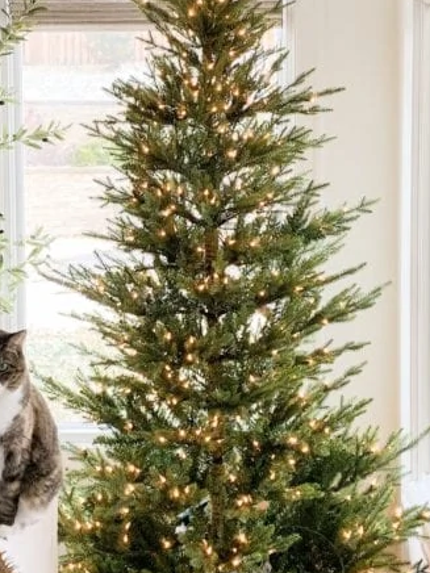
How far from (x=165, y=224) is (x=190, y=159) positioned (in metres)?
0.15

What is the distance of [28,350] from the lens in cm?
350

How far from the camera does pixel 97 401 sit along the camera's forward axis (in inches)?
99.9

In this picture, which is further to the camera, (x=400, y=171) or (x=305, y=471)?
(x=400, y=171)

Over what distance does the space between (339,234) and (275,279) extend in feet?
0.81

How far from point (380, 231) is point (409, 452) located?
69 cm

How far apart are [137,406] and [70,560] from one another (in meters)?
0.40

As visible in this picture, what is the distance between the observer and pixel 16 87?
3.42 m

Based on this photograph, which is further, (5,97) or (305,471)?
(5,97)

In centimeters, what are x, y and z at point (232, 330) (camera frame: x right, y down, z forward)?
(4, 10, 244)

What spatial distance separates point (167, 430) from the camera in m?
2.45

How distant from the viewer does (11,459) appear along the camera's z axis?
2.04 meters

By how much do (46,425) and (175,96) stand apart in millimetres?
786

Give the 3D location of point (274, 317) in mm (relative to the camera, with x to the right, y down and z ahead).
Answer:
(132, 69, 2486)

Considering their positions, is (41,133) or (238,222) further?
(41,133)

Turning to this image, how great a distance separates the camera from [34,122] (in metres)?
3.44

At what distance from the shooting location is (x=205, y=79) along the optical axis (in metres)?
2.44

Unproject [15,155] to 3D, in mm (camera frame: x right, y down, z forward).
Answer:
(-624, -408, 3440)

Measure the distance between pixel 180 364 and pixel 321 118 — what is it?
1223mm

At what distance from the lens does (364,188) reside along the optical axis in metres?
3.40

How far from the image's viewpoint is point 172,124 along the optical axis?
8.11ft
